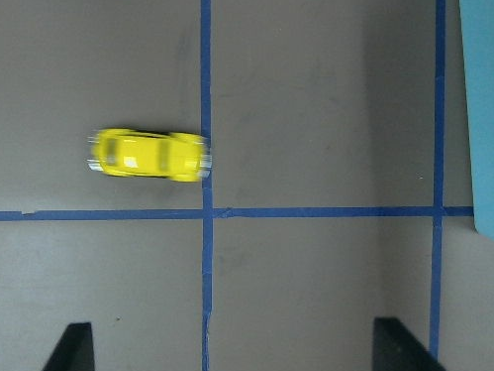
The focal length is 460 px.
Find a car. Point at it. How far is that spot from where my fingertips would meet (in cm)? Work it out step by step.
Where the fingertips would meet: pixel (229, 329), depth ~ 16.0 cm
Car: pixel (125, 153), depth ~ 45.0 cm
Forward = object depth - fingertip depth = 45.0 - 16.0 = 29.0 cm
Right of the fingertips ~ -8.1 cm
Down from the fingertips ~ -6.8 cm
Distance = sqrt(forward**2 + right**2 + down**2) = sqrt(29.0**2 + (-8.1)**2 + (-6.8)**2) = 30.9 cm
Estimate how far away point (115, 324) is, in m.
0.485
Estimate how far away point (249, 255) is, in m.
0.480
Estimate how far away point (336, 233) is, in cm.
47.9
